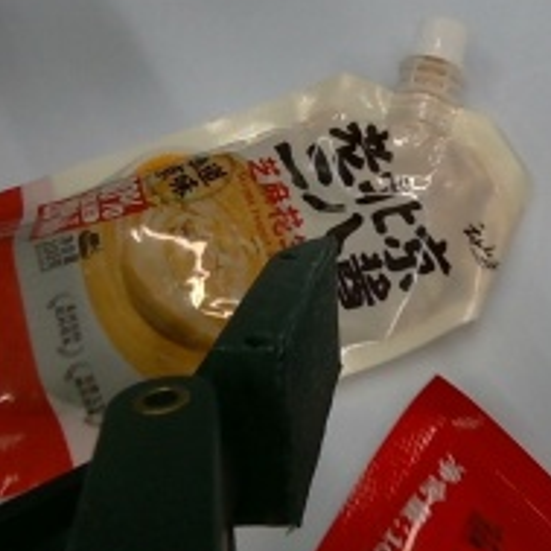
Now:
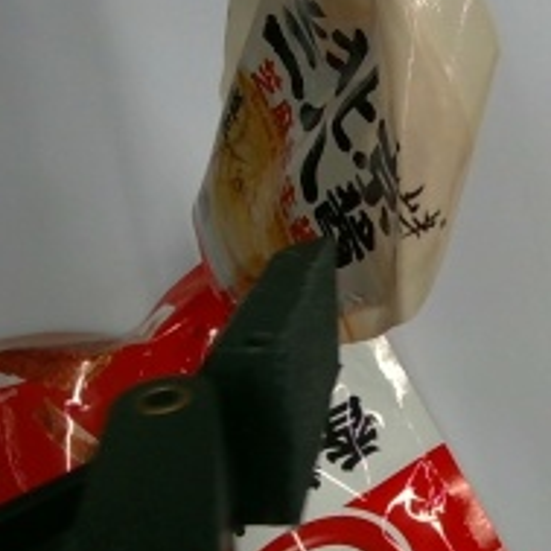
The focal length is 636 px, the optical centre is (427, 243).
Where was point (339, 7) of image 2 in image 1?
moved
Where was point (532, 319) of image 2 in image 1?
out of view
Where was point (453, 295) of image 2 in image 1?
out of view
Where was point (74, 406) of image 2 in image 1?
out of view
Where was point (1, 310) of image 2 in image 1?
out of view
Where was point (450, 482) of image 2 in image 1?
out of view
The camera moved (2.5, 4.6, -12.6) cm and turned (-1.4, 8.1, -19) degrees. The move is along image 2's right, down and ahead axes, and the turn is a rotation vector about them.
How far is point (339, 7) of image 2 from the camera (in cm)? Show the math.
In image 1: it moved, so can't triangulate
Depth ≈ 8.7 cm
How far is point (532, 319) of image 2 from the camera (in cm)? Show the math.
In image 1: out of view, so can't triangulate
Depth ≈ 31.1 cm
